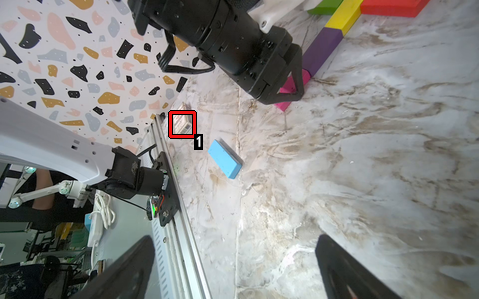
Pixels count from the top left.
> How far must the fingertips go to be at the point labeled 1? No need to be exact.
387 millimeters
